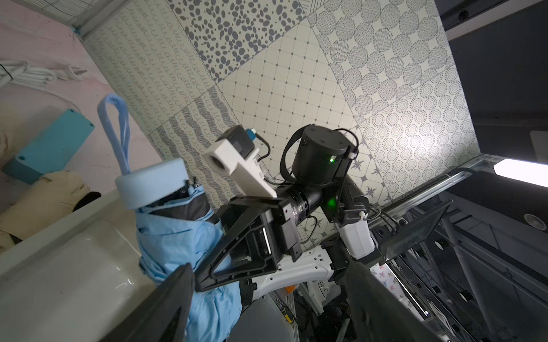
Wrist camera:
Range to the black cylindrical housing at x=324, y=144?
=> ~23.2 cm.
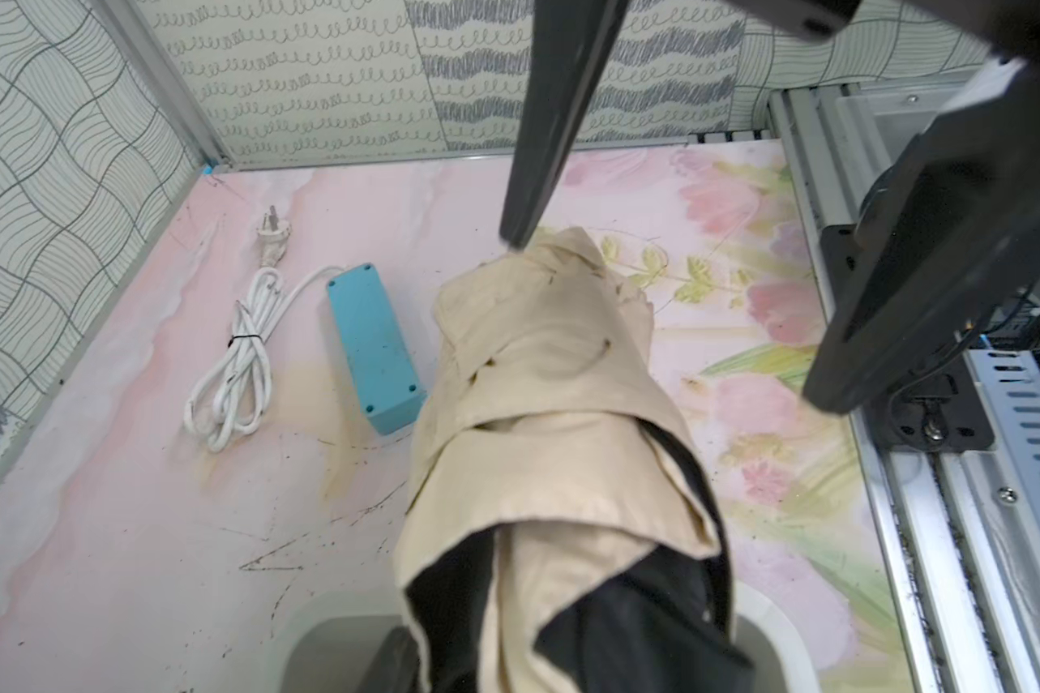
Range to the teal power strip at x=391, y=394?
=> ~43.2 cm.
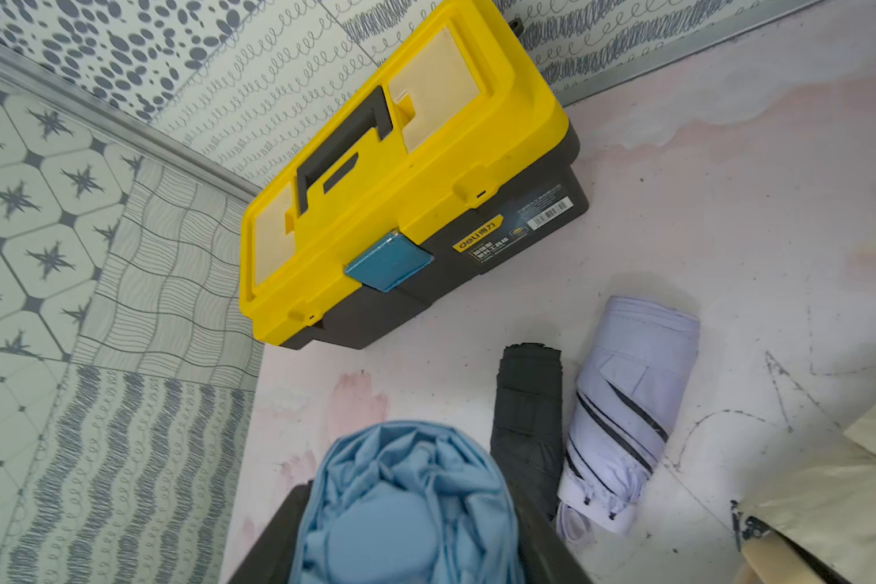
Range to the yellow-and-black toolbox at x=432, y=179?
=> ~30.0 cm.
